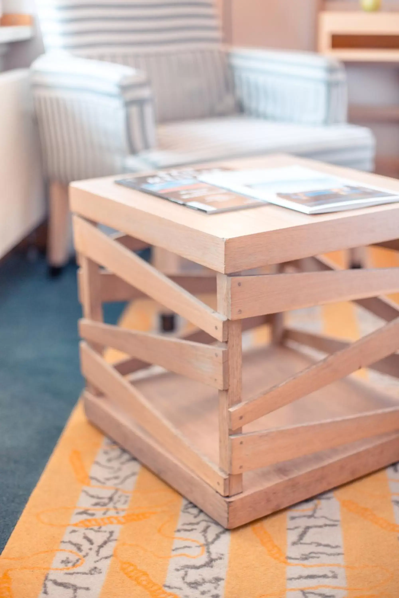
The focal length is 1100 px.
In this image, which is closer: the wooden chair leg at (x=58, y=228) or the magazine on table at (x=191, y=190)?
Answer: magazine on table
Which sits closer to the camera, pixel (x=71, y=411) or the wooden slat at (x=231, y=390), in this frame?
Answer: wooden slat at (x=231, y=390)
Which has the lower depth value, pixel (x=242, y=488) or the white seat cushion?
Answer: pixel (x=242, y=488)
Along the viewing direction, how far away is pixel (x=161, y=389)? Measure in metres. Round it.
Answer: 1.9
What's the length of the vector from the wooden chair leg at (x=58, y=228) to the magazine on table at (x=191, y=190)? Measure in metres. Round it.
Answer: 0.9
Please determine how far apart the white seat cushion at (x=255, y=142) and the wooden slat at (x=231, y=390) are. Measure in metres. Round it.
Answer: 0.8
